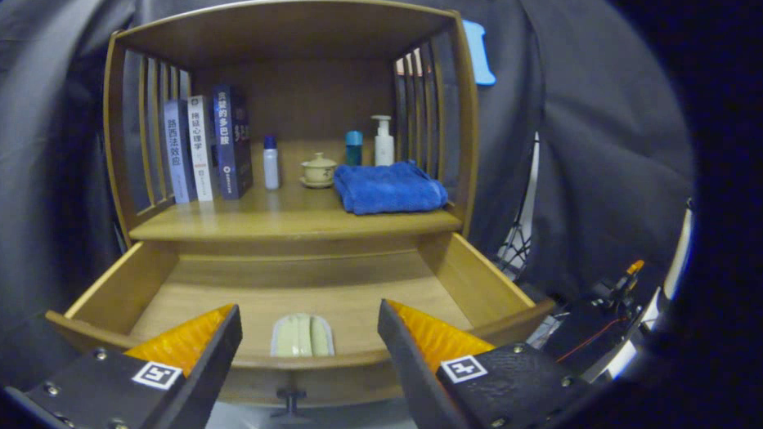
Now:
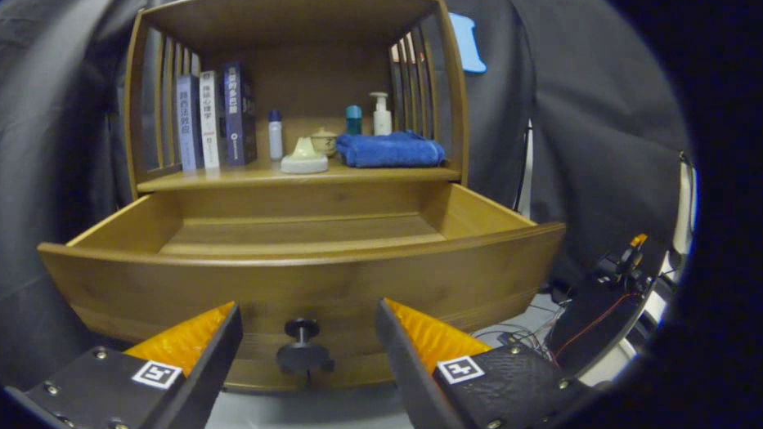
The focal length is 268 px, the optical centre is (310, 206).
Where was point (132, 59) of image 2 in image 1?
[108, 92]
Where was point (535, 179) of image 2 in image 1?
[539, 192]
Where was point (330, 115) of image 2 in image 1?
[329, 138]
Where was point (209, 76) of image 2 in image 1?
[198, 102]
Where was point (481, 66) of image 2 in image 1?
[490, 78]
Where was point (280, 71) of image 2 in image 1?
[275, 89]
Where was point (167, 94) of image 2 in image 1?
[153, 123]
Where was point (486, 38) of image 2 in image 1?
[497, 46]
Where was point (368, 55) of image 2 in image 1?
[371, 69]
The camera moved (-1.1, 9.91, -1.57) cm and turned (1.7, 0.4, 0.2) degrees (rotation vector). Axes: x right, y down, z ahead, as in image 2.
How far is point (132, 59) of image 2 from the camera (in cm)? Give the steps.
Same point in image 1: (108, 92)
Lens distortion: too large to triangulate
Estimated depth ≈ 30.0 cm
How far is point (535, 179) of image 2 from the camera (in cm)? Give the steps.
Same point in image 1: (539, 192)
Lens distortion: too large to triangulate
Estimated depth ≈ 83.2 cm
